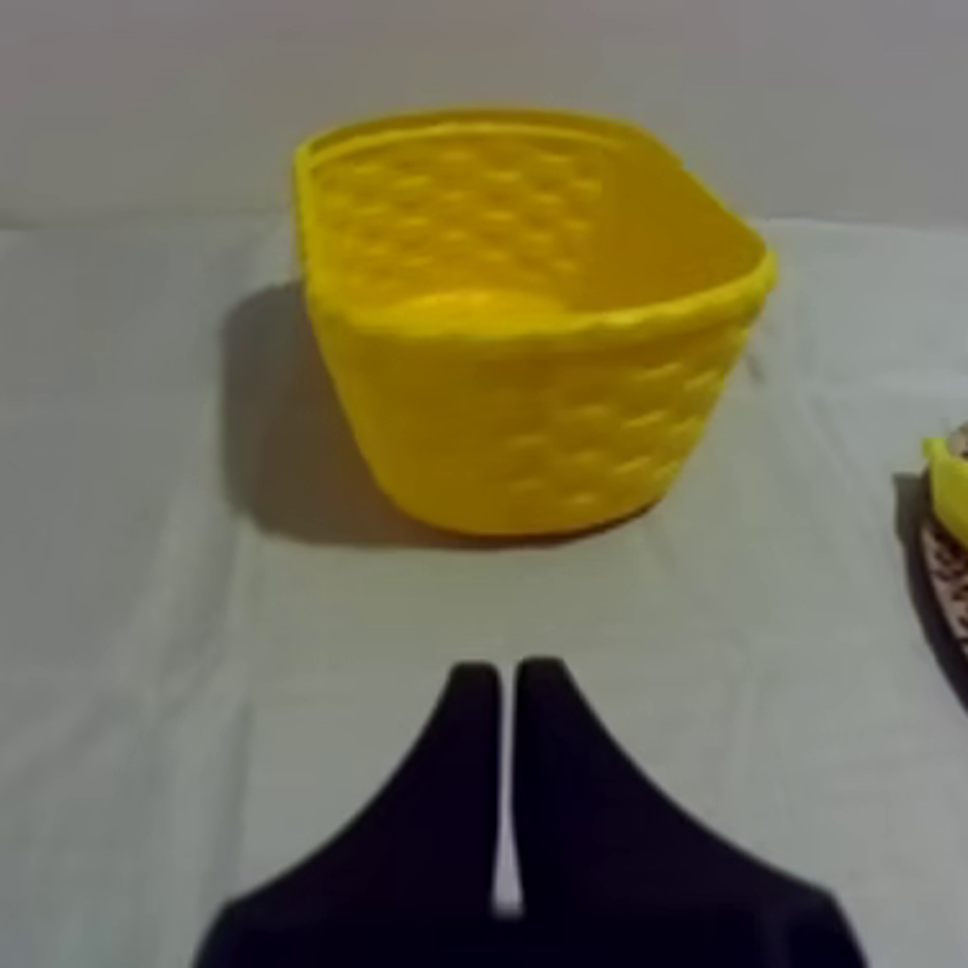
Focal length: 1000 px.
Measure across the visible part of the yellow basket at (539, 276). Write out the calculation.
True span ≈ 17.1 cm
Opposite edges: (317, 338), (763, 298)
Span in the image = √((763 − 317)² + (338 − 298)²) = 448 px
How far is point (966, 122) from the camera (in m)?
0.643
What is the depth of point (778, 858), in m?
0.303
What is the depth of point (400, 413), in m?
0.372
